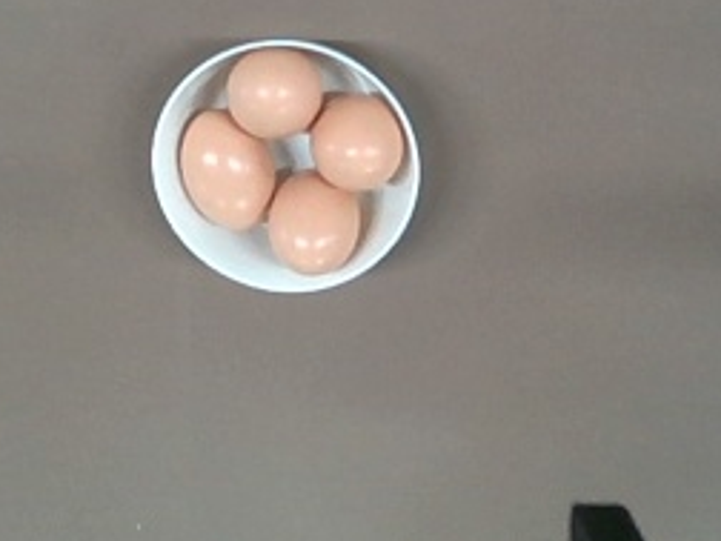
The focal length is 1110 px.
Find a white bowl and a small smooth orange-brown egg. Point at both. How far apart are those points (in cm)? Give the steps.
White bowl: at (241, 256), depth ≈ 51.7 cm
Small smooth orange-brown egg: at (310, 213), depth ≈ 49.4 cm
Difference in the image plane ≈ 3.9 cm
Depth difference = 51.7 - 49.4 = 2.3 cm
Distance = sqrt(difference in the image plane^2 + depth difference^2) = sqrt(3.9^2 + 2.3^2) = 4.5 cm
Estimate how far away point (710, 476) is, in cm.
57.6
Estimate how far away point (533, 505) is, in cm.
59.1
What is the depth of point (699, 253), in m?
0.535
